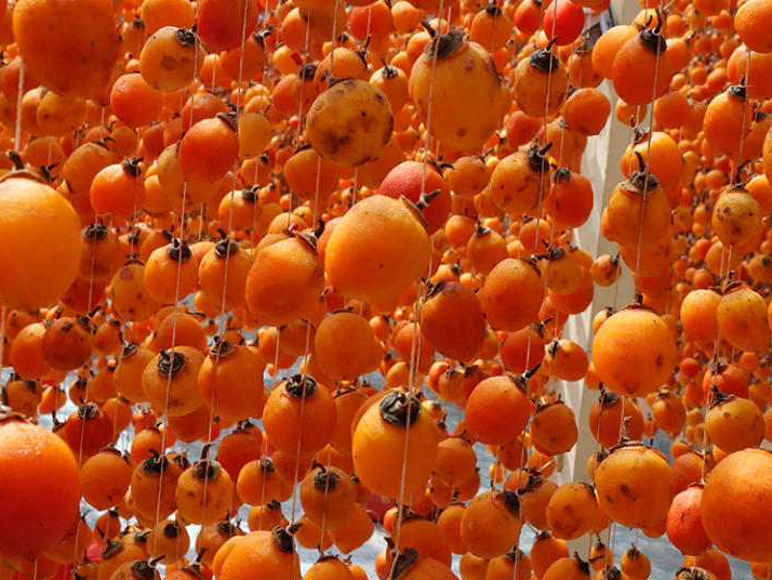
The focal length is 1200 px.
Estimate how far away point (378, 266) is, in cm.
65.6
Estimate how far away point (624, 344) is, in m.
0.759
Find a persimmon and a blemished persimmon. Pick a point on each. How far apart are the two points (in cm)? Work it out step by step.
Persimmon: at (29, 248), depth ≈ 56.7 cm
Blemished persimmon: at (18, 487), depth ≈ 57.3 cm
Difference across the image ≈ 11.4 cm
Depth difference = 57.3 - 56.7 = 0.6 cm
Straight-line distance = √(difference across the image² + depth difference²) = √(11.4² + 0.6²) = 11.4 cm
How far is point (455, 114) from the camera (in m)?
0.686
